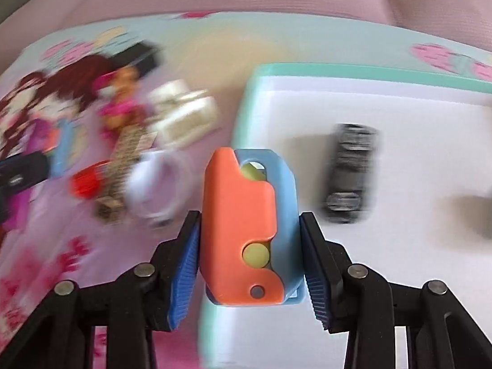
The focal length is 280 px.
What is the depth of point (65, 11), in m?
0.611
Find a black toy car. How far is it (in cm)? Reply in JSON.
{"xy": [350, 173], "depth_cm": 16.8}
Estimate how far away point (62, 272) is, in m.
0.175
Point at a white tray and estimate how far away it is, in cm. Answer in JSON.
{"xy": [378, 344], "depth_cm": 4.7}
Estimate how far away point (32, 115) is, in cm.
29.4
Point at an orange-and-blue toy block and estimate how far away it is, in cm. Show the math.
Location: (247, 229)
Edges: (201, 229), (299, 224)
Size in pixels = √((299 - 201)² + (229 - 224)²) = 98 px
Physical size ≈ 3.9 cm
Distance = focal length × physical size / size in pixels = 280 × 3.9 / 98 = 11.1 cm
